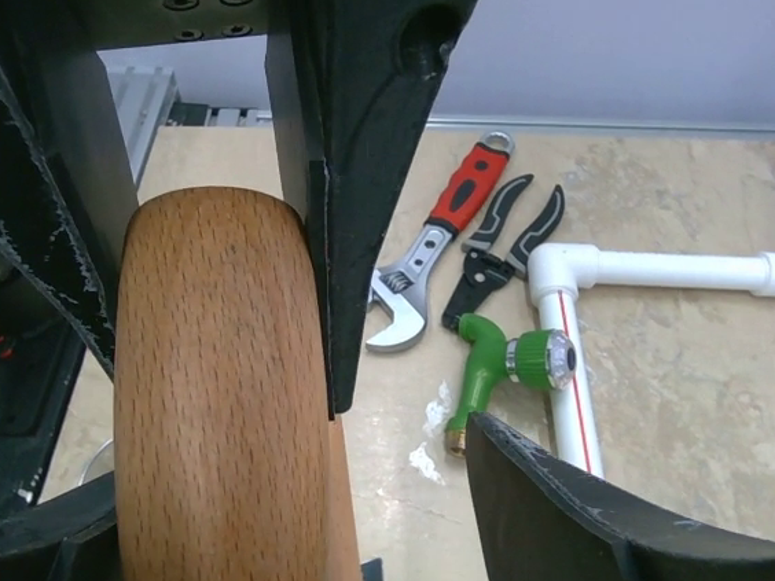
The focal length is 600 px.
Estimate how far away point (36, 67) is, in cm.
6.9
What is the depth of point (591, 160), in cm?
54.1
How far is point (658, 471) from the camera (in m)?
0.39
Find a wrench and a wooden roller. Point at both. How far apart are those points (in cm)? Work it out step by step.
Wrench: at (396, 279), depth ~ 45.5 cm
Wooden roller: at (223, 414), depth ~ 7.5 cm
Offset in the image plane ~ 6.7 cm
Depth offset = 45.5 - 7.5 = 38.0 cm
Total distance = sqrt(offset in the image plane**2 + depth offset**2) = sqrt(6.7**2 + 38.0**2) = 38.6 cm
